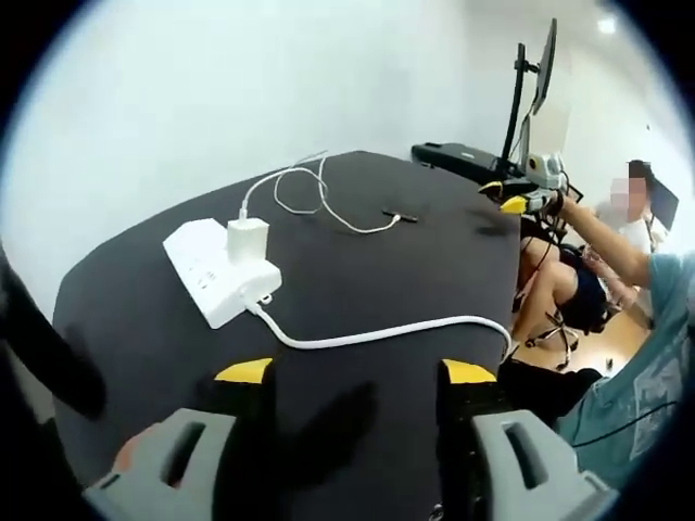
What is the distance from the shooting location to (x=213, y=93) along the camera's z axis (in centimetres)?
36.8

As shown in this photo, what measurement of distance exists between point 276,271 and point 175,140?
1.490ft

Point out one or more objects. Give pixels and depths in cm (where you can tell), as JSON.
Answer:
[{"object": "wheeled office chair", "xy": [556, 319]}, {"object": "stand", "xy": [514, 112], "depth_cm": 66.0}, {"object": "black-covered worktop", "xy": [358, 271], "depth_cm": 29.9}]

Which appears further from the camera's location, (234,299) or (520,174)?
(520,174)

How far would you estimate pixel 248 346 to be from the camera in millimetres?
197

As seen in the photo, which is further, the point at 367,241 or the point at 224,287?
the point at 367,241

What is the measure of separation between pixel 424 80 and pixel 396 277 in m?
1.363

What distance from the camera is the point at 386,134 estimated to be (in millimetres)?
1014

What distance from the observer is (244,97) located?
0.440m

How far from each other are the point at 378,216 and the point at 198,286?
0.330 metres

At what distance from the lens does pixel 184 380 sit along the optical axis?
152 millimetres

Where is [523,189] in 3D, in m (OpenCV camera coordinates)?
(0.373, -0.158, 0.379)

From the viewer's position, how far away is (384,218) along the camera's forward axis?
0.424 m

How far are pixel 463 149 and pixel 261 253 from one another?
76.94 inches

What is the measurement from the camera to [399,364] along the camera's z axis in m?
0.199

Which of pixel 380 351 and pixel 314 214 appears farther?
pixel 314 214

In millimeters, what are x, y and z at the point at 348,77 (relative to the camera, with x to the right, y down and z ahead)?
(-16, -688, 656)

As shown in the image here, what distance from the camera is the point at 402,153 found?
1.229 meters
